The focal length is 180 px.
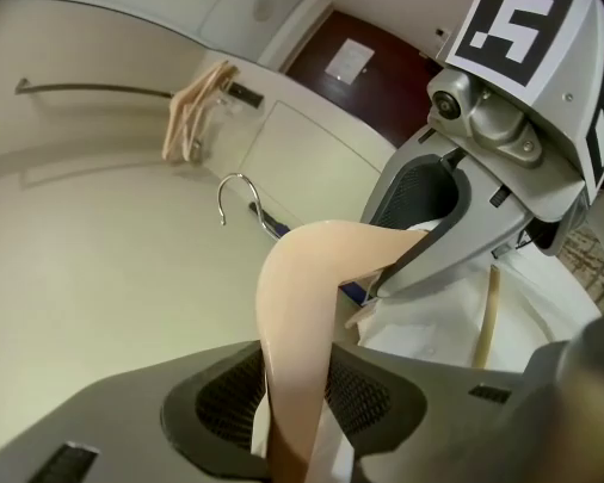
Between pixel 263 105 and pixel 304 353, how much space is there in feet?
2.91

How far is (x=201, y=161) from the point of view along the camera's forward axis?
2.818 feet

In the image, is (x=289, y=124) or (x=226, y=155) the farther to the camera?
(x=226, y=155)

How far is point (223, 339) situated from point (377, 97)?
948 millimetres

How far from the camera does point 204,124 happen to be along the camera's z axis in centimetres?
64.1

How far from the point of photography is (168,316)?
0.31 m

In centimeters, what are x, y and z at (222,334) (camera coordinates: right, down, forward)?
(-18.1, 21.4, 36.1)

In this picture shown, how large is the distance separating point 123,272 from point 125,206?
246 millimetres

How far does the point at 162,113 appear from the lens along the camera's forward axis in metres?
0.72

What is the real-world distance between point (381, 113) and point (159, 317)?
0.96m

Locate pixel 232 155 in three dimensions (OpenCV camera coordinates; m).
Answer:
(-0.330, -0.418, 0.791)

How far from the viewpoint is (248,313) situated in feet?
1.45

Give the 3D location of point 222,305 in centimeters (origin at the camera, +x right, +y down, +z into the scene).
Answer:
(-19.9, 16.2, 41.2)

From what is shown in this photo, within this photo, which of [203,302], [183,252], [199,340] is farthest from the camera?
[183,252]

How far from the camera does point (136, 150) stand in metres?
0.60

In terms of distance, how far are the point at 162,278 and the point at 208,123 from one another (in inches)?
26.65

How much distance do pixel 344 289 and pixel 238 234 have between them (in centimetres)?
45.5

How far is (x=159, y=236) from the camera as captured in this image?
1.399 feet

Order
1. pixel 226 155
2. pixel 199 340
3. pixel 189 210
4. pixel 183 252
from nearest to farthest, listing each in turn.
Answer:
pixel 199 340, pixel 183 252, pixel 189 210, pixel 226 155

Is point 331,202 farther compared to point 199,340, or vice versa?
point 331,202

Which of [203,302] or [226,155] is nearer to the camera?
[203,302]

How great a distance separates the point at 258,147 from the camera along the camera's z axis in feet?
2.42

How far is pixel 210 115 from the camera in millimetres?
630
